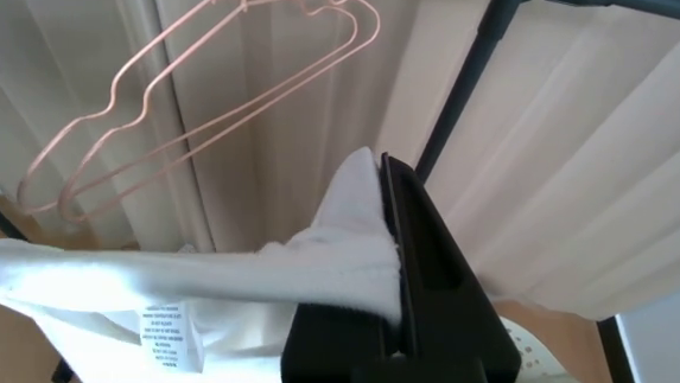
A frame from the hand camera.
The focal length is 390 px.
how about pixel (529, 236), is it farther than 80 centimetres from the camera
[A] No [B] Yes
B

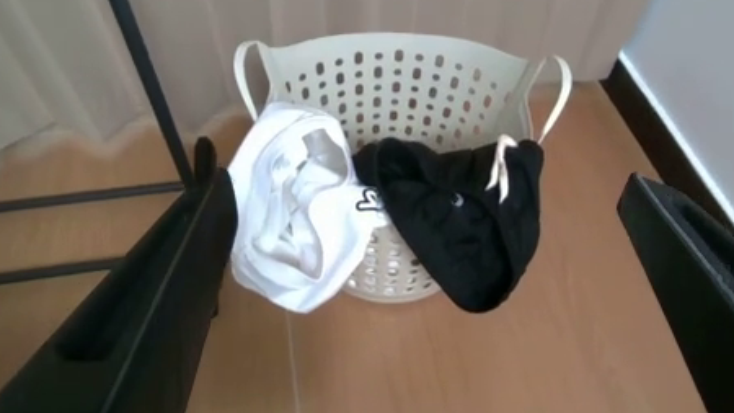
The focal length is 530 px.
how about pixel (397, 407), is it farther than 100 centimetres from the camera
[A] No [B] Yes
A

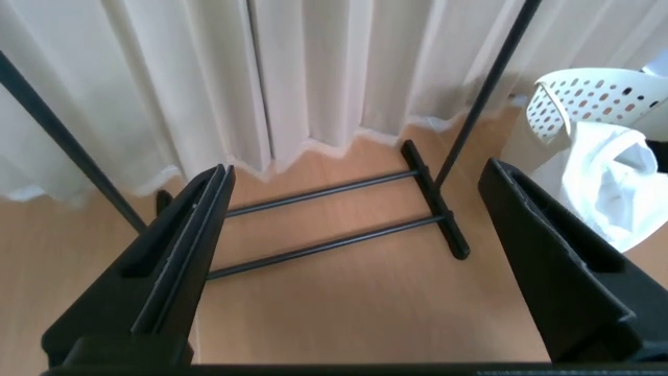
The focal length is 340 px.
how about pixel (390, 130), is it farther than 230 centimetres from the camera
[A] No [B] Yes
A

